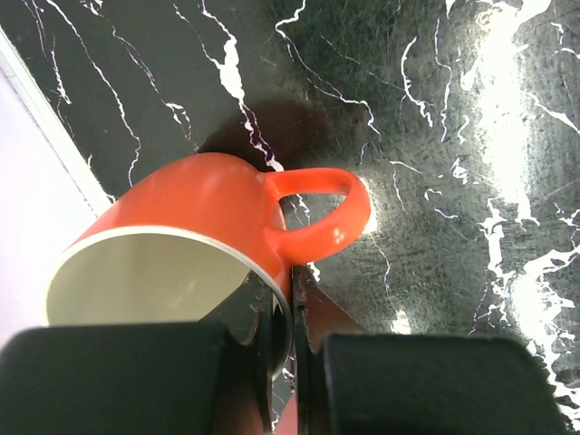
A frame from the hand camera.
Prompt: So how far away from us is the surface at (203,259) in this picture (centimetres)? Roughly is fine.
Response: 17 cm

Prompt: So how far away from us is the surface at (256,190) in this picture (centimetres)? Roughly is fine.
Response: 14 cm

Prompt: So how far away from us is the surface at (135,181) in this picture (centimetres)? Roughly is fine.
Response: 22 cm

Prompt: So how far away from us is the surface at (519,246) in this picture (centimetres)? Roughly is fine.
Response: 19 cm

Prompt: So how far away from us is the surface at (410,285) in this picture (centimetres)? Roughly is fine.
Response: 22 cm

